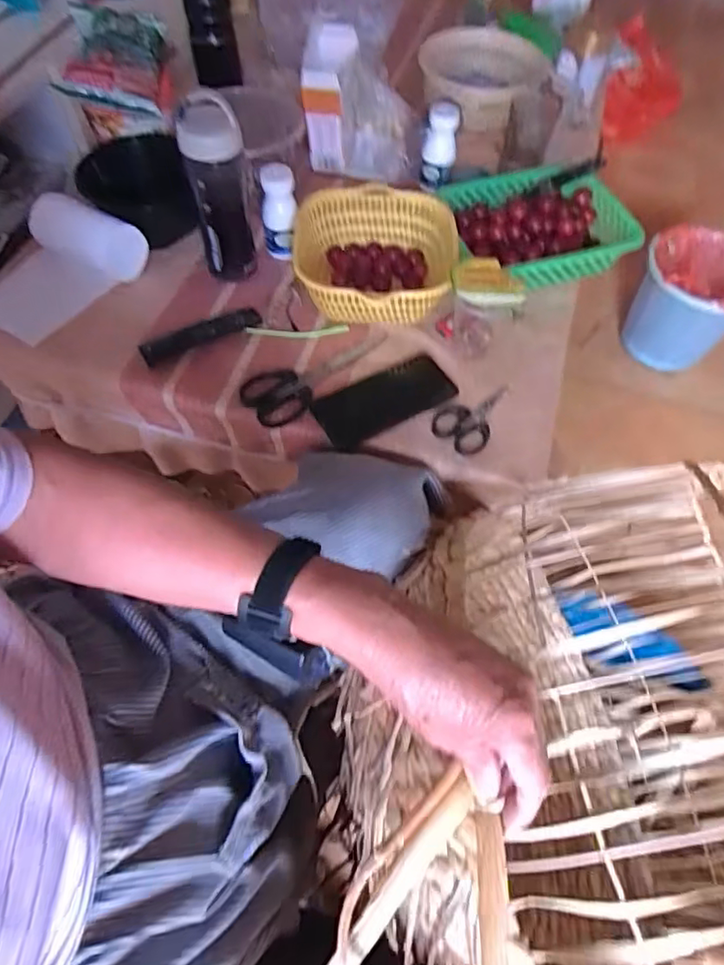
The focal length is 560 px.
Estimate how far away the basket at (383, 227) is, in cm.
72.3
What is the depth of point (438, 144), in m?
0.810
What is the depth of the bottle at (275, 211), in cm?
73.2
